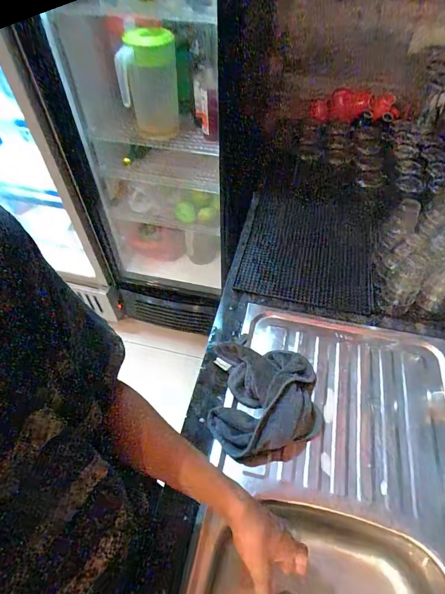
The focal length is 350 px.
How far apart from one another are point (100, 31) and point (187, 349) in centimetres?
119.8

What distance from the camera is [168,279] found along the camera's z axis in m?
1.487

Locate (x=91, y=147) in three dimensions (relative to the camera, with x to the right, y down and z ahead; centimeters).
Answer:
(-41.0, -46.7, 108.7)

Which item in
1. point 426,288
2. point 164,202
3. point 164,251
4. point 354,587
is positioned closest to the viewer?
point 354,587

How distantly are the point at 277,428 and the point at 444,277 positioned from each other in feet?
1.386

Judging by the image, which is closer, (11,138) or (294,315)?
(294,315)

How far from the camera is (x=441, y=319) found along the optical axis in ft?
2.306

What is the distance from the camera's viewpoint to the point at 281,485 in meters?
0.535

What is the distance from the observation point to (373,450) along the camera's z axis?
0.573 metres

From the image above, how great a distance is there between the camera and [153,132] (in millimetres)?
1032

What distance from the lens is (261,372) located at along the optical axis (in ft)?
2.007

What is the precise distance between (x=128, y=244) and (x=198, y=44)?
791 mm

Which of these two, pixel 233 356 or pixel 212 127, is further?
pixel 212 127

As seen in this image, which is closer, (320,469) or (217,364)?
(320,469)

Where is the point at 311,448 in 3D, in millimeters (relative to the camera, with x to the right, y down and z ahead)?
(143, 244, 560)

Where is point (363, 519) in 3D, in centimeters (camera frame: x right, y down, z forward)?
(20.4, 32.3, 50.5)

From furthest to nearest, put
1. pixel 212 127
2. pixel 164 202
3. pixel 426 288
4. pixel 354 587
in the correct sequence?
pixel 164 202
pixel 212 127
pixel 426 288
pixel 354 587

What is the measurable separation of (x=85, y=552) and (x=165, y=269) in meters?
1.135

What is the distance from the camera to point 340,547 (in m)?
0.565

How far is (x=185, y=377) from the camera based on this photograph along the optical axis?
161.7cm

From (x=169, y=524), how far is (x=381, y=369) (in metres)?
0.455

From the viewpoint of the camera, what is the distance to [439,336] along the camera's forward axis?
28.12 inches

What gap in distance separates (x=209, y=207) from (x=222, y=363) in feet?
2.263
